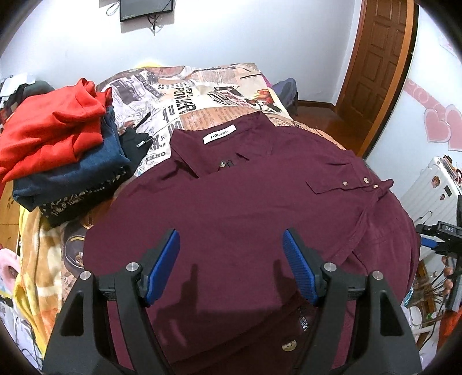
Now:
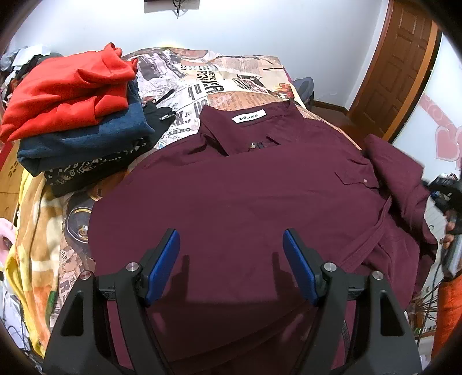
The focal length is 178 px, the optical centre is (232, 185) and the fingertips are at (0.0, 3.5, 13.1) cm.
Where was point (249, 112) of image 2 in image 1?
[220, 129]
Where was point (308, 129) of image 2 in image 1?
[280, 138]
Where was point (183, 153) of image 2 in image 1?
[157, 179]
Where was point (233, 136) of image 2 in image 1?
[202, 157]
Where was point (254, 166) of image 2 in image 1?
[223, 186]
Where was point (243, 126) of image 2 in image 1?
[214, 145]
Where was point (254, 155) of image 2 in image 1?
[224, 174]
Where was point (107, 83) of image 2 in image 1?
[81, 121]
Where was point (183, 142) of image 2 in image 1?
[158, 168]
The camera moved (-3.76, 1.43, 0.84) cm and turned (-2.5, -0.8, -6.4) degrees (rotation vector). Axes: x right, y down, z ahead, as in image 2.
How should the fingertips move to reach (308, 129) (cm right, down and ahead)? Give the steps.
In image 1: (280, 138)
Lens distortion: too large to triangulate
Estimated depth ≈ 29.1 cm
Right of the camera ≈ 13.9 cm
Down from the camera ≈ -10.4 cm
Offset = (right, down, depth) - fingertips = (13.9, -10.4, 29.1) - (0.0, 3.5, 13.1) = (13.9, -13.9, 16.0) cm
If I closed now, would that point be between the fingertips? no
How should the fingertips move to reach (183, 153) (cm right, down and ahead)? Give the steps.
In image 1: (157, 179)
Lens distortion: too large to triangulate
Estimated depth ≈ 24.8 cm
Right of the camera ≈ -7.1 cm
Down from the camera ≈ -4.8 cm
Offset = (right, down, depth) - fingertips = (-7.1, -4.8, 24.8) - (0.0, 3.5, 13.1) = (-7.1, -8.3, 11.7) cm
If I closed now, would that point be between the fingertips? no
